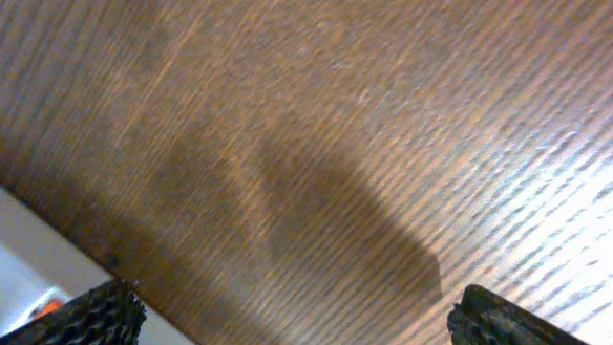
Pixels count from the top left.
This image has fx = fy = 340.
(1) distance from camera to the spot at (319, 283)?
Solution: 4.4 in
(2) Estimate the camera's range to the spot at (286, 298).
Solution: 4.4 in
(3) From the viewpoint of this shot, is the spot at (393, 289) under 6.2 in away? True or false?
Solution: true
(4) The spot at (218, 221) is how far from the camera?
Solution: 4.4 in
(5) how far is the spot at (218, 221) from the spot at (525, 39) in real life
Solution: 4.1 in
